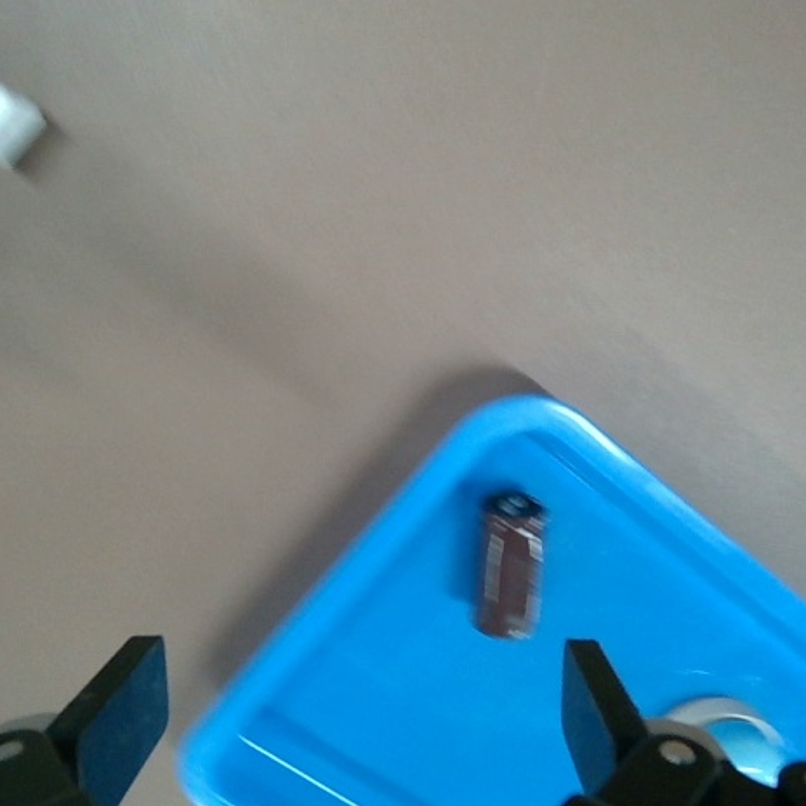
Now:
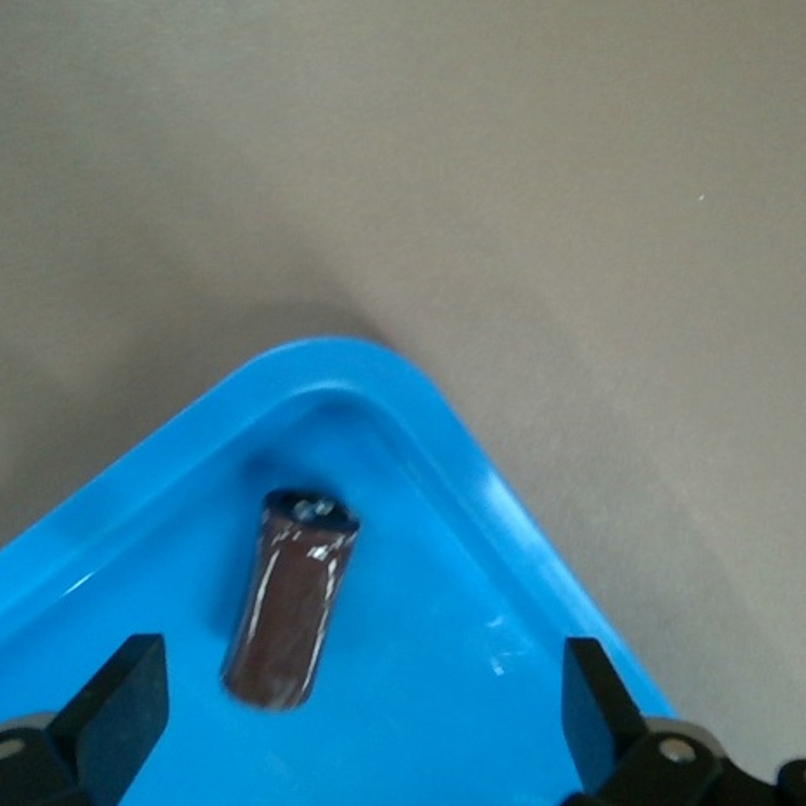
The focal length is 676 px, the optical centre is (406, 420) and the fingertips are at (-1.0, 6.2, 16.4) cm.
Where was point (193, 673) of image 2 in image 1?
[450, 621]
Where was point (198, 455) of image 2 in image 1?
[433, 491]
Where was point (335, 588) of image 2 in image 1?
[542, 552]
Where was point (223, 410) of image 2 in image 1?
[443, 459]
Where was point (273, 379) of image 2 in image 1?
[470, 432]
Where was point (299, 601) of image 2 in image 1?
[516, 565]
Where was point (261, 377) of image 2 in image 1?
[462, 433]
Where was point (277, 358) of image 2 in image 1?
[469, 419]
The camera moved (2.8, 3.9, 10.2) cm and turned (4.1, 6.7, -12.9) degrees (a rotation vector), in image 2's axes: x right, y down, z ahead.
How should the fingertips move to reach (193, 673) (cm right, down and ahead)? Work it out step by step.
Same point in image 1: (450, 621)
Lens distortion: small
Corrected for the turn = (450, 621) rotated by (-4.1, -6.7, 12.9) degrees = (319, 671)
Parallax in x = 319 − 193 = 126 px
Pixels from centre = 319 − 406 = -87 px
Depth = (focal length × move right − pixels from centre × move ahead) / parallax = (676 × 2.8 − (-87) × 10.2) / 126 = (1892.8 − (-887.4)) / 126 = 2780.2 / 126 = 22.1 cm
Right of the camera = (x − centre x) × depth / focal length = (193 − 406) × 22.1 / 676 = -7.0 cm
Down from the camera = (y − centre y) × depth / focal length = (673 − 420) × 22.1 / 676 = 8.3 cm
From the fingertips = (right, down, depth) − fingertips = (-7.0, 8.3, 22.1) − (-1.0, 6.2, 16.4) = (-6.0, 2.1, 5.7) cm
Between the fingers? no
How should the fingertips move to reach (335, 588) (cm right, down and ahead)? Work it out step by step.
Same point in image 1: (542, 552)
Lens distortion: small
Corrected for the turn = (542, 552) rotated by (-4.1, -6.7, 12.9) degrees = (425, 619)
Parallax in x = 425 − 335 = 90 px
Pixels from centre = 425 − 406 = 19 px
Depth = (focal length × move right − pixels from centre × move ahead) / parallax = (676 × 2.8 − 19 × 10.2) / 90 = (1892.8 − 193.8) / 90 = 1699 / 90 = 18.9 cm
Right of the camera = (x − centre x) × depth / focal length = (335 − 406) × 18.9 / 676 = -2.0 cm
Down from the camera = (y − centre y) × depth / focal length = (588 − 420) × 18.9 / 676 = 4.7 cm
From the fingertips = (right, down, depth) − fingertips = (-2.0, 4.7, 18.9) − (-1.0, 6.2, 16.4) = (-1.0, -1.5, 2.5) cm
Between the fingers? no
